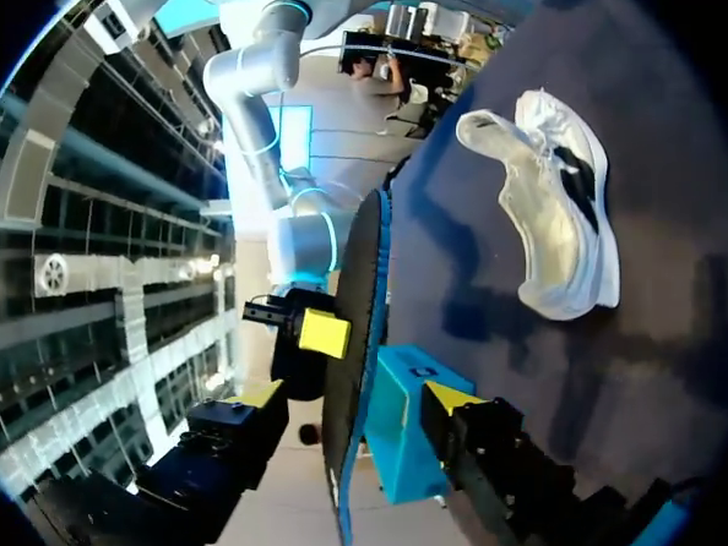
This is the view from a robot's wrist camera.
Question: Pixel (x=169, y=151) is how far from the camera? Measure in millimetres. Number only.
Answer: 3732

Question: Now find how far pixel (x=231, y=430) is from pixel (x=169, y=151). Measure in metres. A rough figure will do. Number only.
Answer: 5.92

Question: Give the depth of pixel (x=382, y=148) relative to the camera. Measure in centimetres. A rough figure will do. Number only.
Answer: 219

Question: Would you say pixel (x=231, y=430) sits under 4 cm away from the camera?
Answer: no

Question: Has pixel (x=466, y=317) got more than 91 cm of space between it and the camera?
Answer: no

